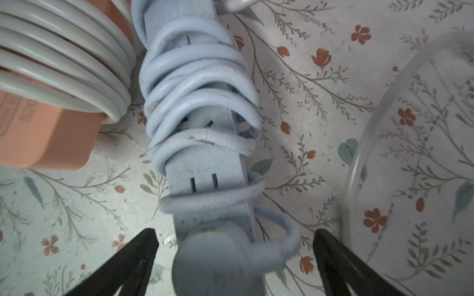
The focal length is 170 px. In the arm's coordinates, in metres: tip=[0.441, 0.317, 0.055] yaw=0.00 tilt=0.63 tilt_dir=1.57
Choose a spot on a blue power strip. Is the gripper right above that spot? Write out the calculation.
Blue power strip: at (207, 164)
Spot straight below the gripper: (236, 222)
Offset right in the image ≈ -0.014 m
Offset up in the image ≈ 0.039 m
Image right, in the arm's axes = (cos(yaw), sin(yaw)) = (cos(0.00), sin(0.00)) = (1.000, 0.000)
Image up, in the arm's axes = (-sin(yaw), cos(yaw)) = (0.000, 1.000)
Move = offset right * image right + offset up * image up = -0.014 * (1.000, 0.000) + 0.039 * (0.000, 1.000) = (-0.014, 0.039) m
New position = tip + move = (0.441, 0.317) + (-0.014, 0.039) = (0.427, 0.356) m
Length of the move = sqrt((-0.014)^2 + 0.039^2) = 0.041 m
Lined up (within 0.02 m)? 0.041 >= 0.02, so no
